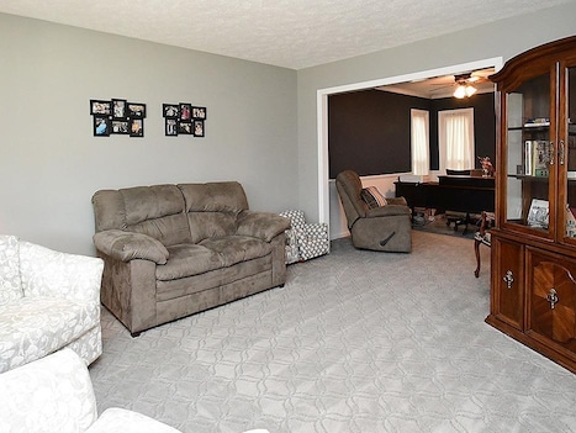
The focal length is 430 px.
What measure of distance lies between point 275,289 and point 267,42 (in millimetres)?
2571

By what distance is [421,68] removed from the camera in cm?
447

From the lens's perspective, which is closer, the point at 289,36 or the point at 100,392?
the point at 100,392

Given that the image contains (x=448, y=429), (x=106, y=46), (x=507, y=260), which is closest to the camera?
(x=448, y=429)

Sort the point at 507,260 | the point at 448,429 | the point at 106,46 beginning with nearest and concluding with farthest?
the point at 448,429 → the point at 507,260 → the point at 106,46

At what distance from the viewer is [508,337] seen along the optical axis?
10.5ft

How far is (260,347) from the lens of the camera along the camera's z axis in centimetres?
310

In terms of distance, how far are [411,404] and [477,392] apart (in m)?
0.42

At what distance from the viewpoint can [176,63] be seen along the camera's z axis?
4567 millimetres

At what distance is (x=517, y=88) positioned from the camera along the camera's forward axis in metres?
3.07

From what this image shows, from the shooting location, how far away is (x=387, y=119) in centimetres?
806

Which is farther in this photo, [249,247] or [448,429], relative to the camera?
[249,247]

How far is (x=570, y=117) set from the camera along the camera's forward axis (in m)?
2.64

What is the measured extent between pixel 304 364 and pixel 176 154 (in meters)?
2.81

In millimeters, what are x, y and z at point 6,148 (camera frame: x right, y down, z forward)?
(-2354, -572, 3544)

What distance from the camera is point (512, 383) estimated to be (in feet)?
8.48

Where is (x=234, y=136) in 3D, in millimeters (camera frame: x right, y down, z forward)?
(-656, -995, 5230)

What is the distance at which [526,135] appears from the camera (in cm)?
307

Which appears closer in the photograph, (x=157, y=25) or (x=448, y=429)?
(x=448, y=429)

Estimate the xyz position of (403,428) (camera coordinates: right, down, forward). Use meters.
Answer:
(0.57, 1.05, 2.18)

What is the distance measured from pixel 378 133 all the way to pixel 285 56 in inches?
129

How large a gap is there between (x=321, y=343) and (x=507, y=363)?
1222mm

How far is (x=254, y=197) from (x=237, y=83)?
4.77ft
